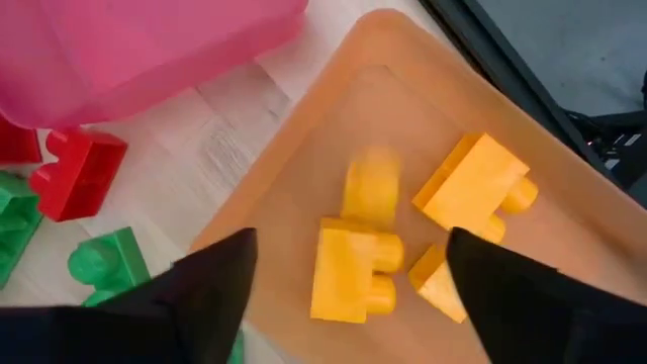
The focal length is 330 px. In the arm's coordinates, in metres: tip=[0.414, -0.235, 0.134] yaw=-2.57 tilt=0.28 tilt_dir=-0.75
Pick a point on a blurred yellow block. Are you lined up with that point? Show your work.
Blurred yellow block: at (371, 187)
Where the gripper would land: (350, 194)
Gap right in the picture ≈ 0.015 m
Gap up in the picture ≈ 0.006 m
Picture right, in the arm's axes = (cos(yaw), sin(yaw)) = (cos(-2.57), sin(-2.57)) = (-0.841, -0.541)
Picture up, in the arm's axes = (-sin(yaw), cos(yaw)) = (0.541, -0.841)
Move = gap right · picture right + gap up · picture up = 0.015 · (-0.841, -0.541) + 0.006 · (0.541, -0.841) = (-0.009, -0.013) m
New position = tip + move = (0.414, -0.235) + (-0.009, -0.013) = (0.405, -0.248) m
Distance to move = √((-0.009)² + (-0.013)²) = 0.016 m
Lined up (within 0.02 m)? 0.016 < 0.02, so yes
